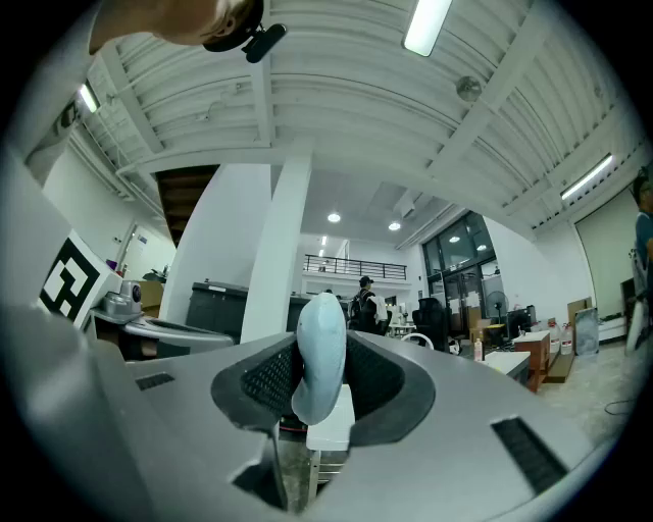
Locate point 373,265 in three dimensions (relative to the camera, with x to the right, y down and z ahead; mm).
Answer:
(2286, 424, 7393)

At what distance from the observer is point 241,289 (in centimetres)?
105.6

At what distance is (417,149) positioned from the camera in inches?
54.93

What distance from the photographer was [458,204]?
5.700 feet

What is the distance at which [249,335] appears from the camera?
0.720 meters

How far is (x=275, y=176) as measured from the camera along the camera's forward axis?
499.1 cm

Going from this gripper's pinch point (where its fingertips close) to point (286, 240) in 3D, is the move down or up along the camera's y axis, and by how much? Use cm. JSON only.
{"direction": "up", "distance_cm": 15.9}

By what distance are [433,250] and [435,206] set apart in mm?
2099

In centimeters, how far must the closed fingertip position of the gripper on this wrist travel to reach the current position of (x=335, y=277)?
704.6

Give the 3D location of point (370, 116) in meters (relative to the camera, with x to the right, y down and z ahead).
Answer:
(0.417, -1.352, 1.148)

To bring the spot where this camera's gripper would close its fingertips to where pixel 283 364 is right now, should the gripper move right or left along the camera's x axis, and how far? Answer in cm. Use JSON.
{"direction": "left", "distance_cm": 1.9}

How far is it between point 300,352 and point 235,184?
2283 millimetres

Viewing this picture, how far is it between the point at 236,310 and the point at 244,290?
16.4cm

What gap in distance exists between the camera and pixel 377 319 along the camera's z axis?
5.617 ft

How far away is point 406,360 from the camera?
60mm

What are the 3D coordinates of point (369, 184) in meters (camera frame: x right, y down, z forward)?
(1.417, -2.445, 4.781)

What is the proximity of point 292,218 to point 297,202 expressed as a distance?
5.74 inches

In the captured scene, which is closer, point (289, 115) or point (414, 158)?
point (289, 115)

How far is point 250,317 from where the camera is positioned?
2.478 ft

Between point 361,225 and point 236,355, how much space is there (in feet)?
23.120

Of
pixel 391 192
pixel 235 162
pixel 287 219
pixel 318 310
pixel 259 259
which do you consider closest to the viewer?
pixel 318 310

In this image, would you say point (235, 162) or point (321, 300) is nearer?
point (321, 300)

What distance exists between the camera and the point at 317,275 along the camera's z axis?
7.023m

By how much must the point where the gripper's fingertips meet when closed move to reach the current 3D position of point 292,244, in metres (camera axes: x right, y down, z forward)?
(-0.211, -0.133, 0.835)

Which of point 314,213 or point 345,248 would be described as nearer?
point 314,213

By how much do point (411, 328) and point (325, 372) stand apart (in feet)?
11.046

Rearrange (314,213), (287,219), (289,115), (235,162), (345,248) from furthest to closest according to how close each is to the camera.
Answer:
(345,248) > (314,213) > (235,162) > (289,115) > (287,219)
